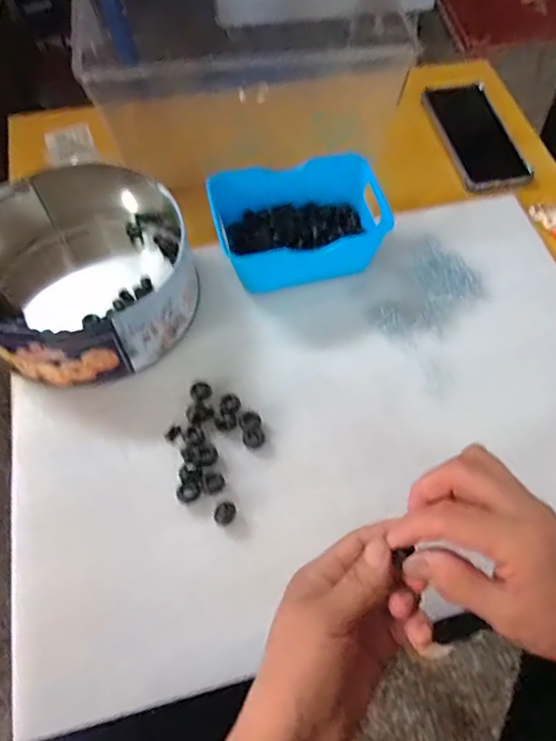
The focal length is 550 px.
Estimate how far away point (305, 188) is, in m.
0.484
